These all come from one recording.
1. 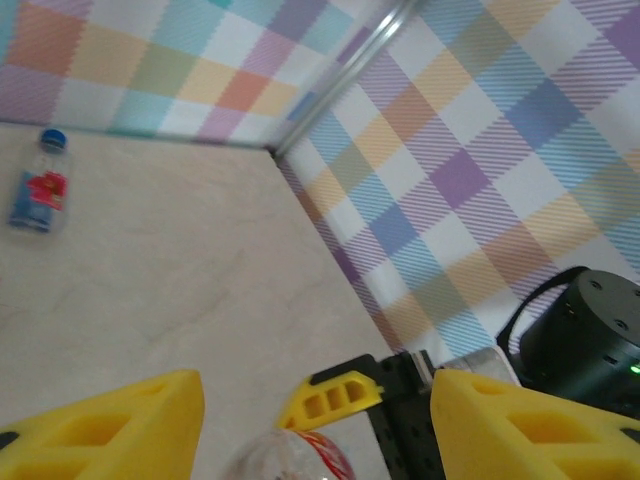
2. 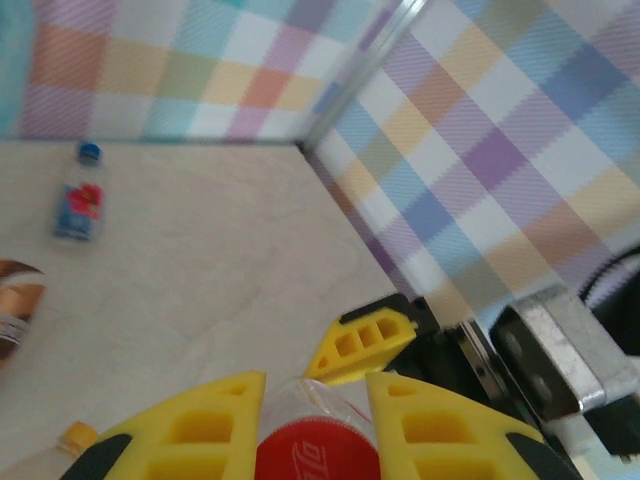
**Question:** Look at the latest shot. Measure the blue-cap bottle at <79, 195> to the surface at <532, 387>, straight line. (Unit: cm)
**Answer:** Approximately 50.2cm.

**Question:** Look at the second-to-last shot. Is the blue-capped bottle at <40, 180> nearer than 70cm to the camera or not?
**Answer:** Yes.

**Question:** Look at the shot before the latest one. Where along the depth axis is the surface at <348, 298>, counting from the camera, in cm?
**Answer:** Approximately 81.5cm.

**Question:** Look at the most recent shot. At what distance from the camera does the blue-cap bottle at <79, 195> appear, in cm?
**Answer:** Approximately 47.3cm.

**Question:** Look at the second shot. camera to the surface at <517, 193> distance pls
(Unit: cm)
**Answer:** Approximately 71.6cm.

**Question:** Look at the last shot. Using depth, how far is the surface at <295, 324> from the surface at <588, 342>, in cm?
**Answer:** Approximately 50.7cm.

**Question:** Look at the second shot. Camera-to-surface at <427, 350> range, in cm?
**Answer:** Approximately 22.0cm.

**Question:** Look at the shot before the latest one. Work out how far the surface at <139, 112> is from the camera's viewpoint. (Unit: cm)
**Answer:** Approximately 66.2cm.

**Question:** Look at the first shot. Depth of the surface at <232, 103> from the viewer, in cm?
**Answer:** Approximately 77.2cm.

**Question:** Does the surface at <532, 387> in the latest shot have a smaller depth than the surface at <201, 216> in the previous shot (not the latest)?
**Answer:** Yes.

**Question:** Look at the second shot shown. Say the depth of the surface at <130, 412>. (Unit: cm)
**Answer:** Approximately 41.9cm.

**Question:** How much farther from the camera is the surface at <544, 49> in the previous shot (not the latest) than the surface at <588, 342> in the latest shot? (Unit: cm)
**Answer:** 52.4cm.

